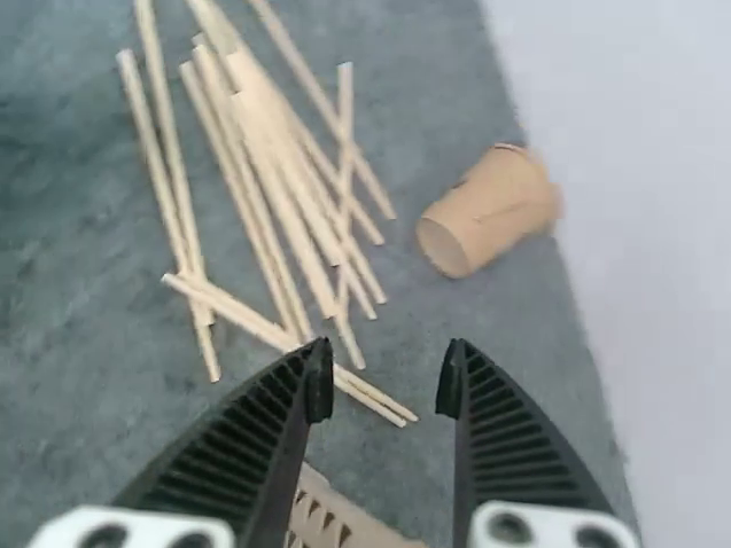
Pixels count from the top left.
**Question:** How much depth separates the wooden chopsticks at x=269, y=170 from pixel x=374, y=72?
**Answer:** Around 55 mm deeper.

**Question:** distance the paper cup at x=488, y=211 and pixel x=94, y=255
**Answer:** That's roughly 242 mm.

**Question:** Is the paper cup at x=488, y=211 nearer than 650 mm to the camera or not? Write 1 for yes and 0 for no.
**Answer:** 1

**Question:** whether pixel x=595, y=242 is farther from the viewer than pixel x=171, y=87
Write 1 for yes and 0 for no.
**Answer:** 1

